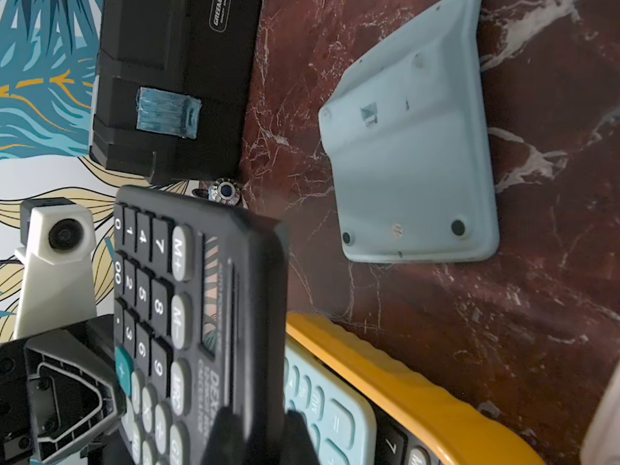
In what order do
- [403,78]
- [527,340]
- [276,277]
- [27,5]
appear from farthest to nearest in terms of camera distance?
[27,5] → [403,78] → [527,340] → [276,277]

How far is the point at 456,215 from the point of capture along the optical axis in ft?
0.714

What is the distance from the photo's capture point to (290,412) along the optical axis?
9.5 centimetres

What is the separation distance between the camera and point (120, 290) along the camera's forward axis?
17.6 centimetres

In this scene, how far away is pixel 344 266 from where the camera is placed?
12.61 inches

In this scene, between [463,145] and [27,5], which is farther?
[27,5]

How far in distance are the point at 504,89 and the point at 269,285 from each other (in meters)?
0.191

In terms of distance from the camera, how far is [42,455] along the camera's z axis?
0.694 feet

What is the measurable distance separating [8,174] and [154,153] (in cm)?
32.1

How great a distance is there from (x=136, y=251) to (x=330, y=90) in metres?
0.244

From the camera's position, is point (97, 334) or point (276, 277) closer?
point (276, 277)

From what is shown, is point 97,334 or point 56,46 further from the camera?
point 56,46

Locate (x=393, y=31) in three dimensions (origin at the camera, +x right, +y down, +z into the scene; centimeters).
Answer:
(5.9, -13.6, 28.4)

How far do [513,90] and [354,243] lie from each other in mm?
130

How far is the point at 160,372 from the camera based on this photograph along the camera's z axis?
0.142 m

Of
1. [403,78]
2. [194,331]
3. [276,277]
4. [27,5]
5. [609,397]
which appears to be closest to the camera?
[276,277]

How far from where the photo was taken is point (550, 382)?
0.635 feet

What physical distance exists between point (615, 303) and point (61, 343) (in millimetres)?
268

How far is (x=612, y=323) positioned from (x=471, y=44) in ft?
0.443

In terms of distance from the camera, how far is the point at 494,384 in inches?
8.48

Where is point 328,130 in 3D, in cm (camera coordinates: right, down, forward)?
(1.1, -7.1, 28.7)

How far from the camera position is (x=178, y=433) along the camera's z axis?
0.126 m

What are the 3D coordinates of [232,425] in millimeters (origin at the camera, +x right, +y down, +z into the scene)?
(-17, 37, 82)
